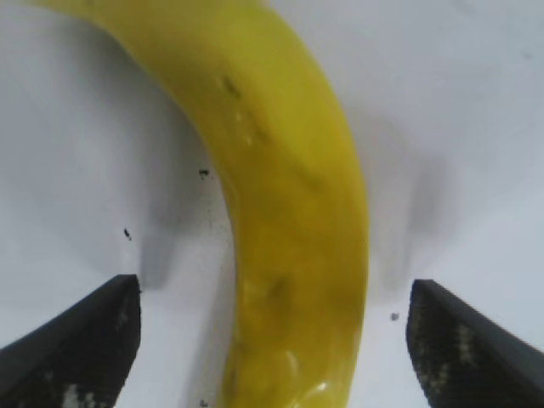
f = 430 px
<question>What's the straight distance from the banana at 293,203 over to the spot at pixel 220,157?</question>
<answer>0.023 m</answer>
<question>What depth would a depth sensor at the camera report for the banana at 293,203?</question>
<answer>0.113 m</answer>
<question>Depth to the spot at pixel 320,378, please.</question>
<answer>0.117 m</answer>
<question>How far does the spot at pixel 273,123 lie from the point of view of this shot?</question>
<answer>0.110 m</answer>
<question>Distance of the spot at pixel 373,369 from the lens?</question>
<answer>0.149 m</answer>
<question>Could you estimate how far the spot at pixel 168,366 is from the camera?</question>
<answer>0.143 m</answer>
<question>i need the depth for the spot at pixel 138,320</question>
<answer>0.120 m</answer>
